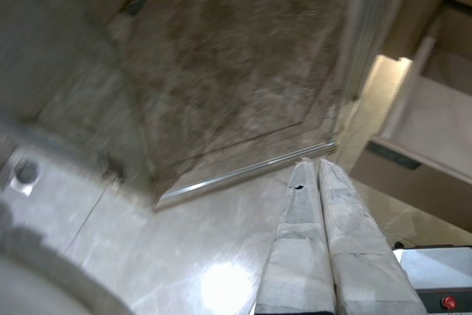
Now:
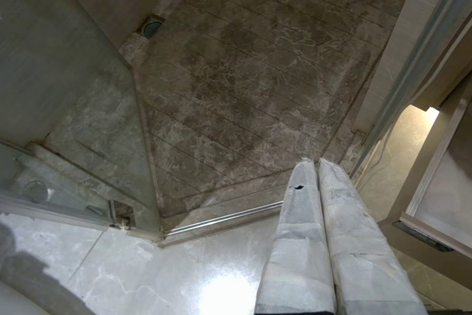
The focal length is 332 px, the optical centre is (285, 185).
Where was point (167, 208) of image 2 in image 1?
[158, 174]
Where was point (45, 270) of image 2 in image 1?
[44, 240]
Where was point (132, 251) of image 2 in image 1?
[127, 218]
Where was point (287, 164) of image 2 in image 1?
[272, 126]
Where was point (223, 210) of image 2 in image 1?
[212, 173]
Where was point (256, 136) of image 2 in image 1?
[241, 102]
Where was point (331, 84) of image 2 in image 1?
[311, 50]
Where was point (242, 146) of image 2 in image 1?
[228, 112]
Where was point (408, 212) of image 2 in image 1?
[383, 135]
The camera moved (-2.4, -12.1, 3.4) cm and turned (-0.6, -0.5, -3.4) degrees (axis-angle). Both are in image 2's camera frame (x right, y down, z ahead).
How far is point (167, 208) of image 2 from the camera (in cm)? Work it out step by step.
Same point in image 1: (158, 174)
Lens distortion: small
Without the rotation = (158, 174) rotated by (0.6, 0.5, 3.4) degrees = (162, 163)
Shift in y = 163 - 208 = -45 px
Pixels from centre = 163 - 185 = -22 px
Depth = (focal length * move down - pixels from centre * move ahead) / shift = (332 * (-12.1) - (-22) * 3.4) / (-45) = (-4017.2 - (-74.8)) / (-45) = -3942.4 / (-45) = 87.6 cm
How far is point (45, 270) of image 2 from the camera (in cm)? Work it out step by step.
Same point in image 1: (44, 240)
Lens distortion: small
Without the rotation = (44, 240) rotated by (0.6, 0.5, 3.4) degrees = (46, 222)
Shift in y = 222 - 270 = -48 px
Pixels from centre = 222 - 185 = 37 px
Depth = (focal length * move down - pixels from centre * move ahead) / shift = (332 * (-12.1) - 37 * 3.4) / (-48) = (-4017.2 - 125.8) / (-48) = -4143 / (-48) = 86.3 cm
